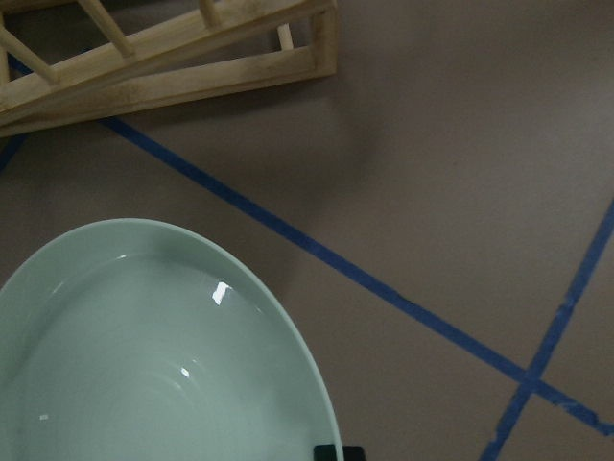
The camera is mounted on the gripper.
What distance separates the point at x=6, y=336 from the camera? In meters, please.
Around 0.192m.
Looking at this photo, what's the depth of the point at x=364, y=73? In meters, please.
Depth: 0.324m.
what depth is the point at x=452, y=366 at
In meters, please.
Looks like 0.300m.
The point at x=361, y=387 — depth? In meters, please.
0.299m from the camera.
